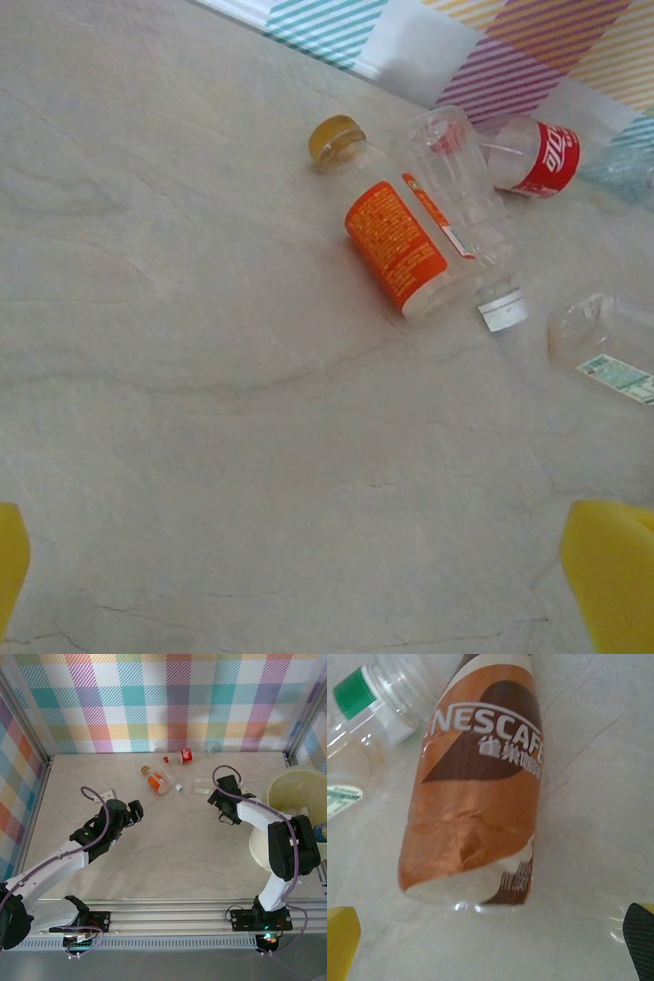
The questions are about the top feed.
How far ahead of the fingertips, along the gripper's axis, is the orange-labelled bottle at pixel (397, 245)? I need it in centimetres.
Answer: About 25.8 centimetres.
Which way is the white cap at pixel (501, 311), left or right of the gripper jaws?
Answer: Pretty sure it's right.
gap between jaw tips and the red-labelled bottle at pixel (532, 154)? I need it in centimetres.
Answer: Something like 44.4 centimetres.
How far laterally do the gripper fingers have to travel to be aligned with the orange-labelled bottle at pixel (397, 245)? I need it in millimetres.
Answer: 68 millimetres right, roughly.
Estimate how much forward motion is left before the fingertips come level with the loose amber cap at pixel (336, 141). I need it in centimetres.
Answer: Around 33.3 centimetres forward.
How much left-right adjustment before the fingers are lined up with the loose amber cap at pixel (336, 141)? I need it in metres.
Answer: 0.033 metres right, more or less.
